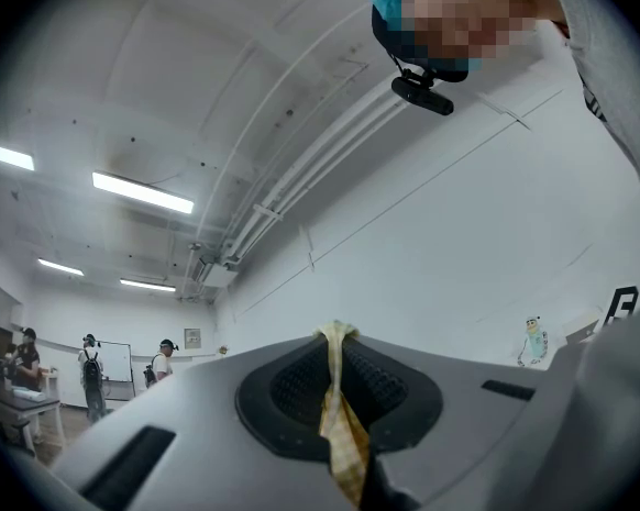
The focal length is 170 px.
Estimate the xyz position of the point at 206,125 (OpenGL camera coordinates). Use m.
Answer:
(-1.382, 1.540, -1.480)

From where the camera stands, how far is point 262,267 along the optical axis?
8.985ft

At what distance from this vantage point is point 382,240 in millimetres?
1360

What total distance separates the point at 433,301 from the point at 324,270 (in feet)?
3.509

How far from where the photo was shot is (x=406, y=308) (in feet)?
3.647

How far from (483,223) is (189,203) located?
258.7 centimetres

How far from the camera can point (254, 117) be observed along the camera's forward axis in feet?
3.705

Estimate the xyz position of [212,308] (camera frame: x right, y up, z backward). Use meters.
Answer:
(-3.183, -1.552, -4.385)

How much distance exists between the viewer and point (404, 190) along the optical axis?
50.65 inches

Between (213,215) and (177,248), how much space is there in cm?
112.6

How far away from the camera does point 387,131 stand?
4.935 ft

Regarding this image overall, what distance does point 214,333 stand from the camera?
4089 mm

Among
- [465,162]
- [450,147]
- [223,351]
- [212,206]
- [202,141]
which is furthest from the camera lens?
[212,206]

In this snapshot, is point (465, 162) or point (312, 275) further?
point (312, 275)

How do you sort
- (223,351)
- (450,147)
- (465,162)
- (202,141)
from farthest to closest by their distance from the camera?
(223,351), (202,141), (450,147), (465,162)

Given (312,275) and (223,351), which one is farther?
(223,351)

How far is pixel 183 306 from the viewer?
12.362 feet

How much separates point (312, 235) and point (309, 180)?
64.8 cm

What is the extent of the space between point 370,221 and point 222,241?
2499 mm

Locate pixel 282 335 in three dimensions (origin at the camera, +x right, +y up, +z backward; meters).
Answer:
(-0.510, -1.062, -2.062)

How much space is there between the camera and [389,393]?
6.5 centimetres

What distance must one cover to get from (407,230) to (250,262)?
9.332 feet

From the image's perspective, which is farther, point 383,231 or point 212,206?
point 212,206
